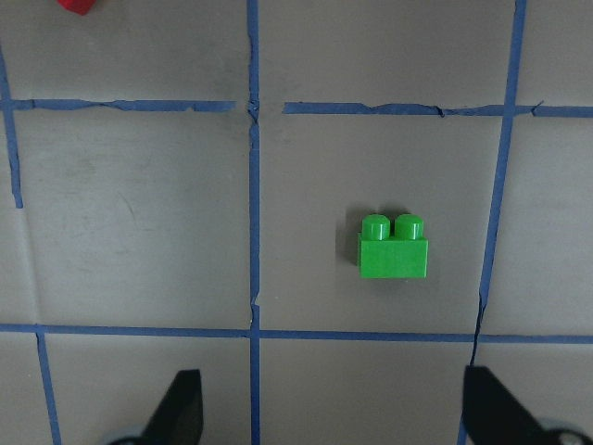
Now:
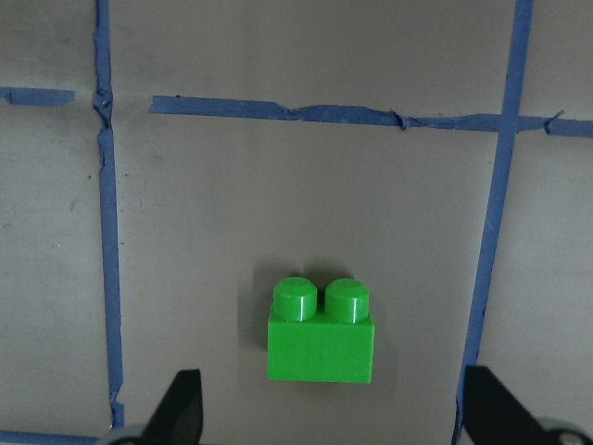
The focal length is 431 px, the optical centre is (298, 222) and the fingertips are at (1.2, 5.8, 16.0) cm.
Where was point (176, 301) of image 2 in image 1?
[295, 234]
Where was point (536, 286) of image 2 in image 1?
[529, 214]
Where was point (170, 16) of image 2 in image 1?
[297, 52]
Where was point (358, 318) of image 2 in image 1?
[417, 236]
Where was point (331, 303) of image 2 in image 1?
[399, 228]
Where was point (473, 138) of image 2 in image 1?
[487, 120]
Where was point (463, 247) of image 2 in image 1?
[481, 190]
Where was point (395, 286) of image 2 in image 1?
[438, 217]
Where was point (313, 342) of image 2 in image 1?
[390, 252]
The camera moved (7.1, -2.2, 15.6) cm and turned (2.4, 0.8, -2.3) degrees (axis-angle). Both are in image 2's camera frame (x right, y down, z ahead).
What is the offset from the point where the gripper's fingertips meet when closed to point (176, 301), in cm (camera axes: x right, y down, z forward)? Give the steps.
Same point in image 1: (295, 234)
Lens distortion: small
Without the rotation = (295, 234) rotated by (-2.4, -0.8, 2.3) degrees = (288, 252)
Disparity in x = 288 - 176 = 112 px
Pixels from centre = 288 - 298 = -10 px
Depth = (focal length * move right - pixels from centre * move ahead) / disparity = (431 * 7.1 - (-10) * 15.6) / 112 = (3060.1 - (-156)) / 112 = 3216.1 / 112 = 28.7 cm
Right of the camera = (x - centre x) * depth / focal length = (176 - 298) * 28.7 / 431 = -8.1 cm
Down from the camera = (y - centre y) * depth / focal length = (301 - 222) * 28.7 / 431 = 5.3 cm
From the fingertips = (right, down, depth) - fingertips = (-8.1, 5.3, 28.7) - (1.2, 5.8, 16.0) = (-9.3, -0.5, 12.7) cm
Would closing now pinch that exact spot? no
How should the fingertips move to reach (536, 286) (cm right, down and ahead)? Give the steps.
Same point in image 1: (529, 214)
Lens distortion: small
Without the rotation = (529, 214) rotated by (-2.4, -0.8, 2.3) degrees = (521, 241)
Disparity in y = 241 - 286 = -45 px
Pixels from centre = 241 - 222 = 19 px
Depth = (focal length * move down - pixels from centre * move ahead) / disparity = (431 * (-2.2) - 19 * 15.6) / (-45) = (-948.2 - 296.4) / (-45) = -1244.6 / (-45) = 27.7 cm
Right of the camera = (x - centre x) * depth / focal length = (536 - 298) * 27.7 / 431 = 15.3 cm
Down from the camera = (y - centre y) * depth / focal length = (286 - 222) * 27.7 / 431 = 4.1 cm
From the fingertips = (right, down, depth) - fingertips = (15.3, 4.1, 27.7) - (1.2, 5.8, 16.0) = (14.1, -1.7, 11.7) cm
Would closing now pinch that exact spot? no
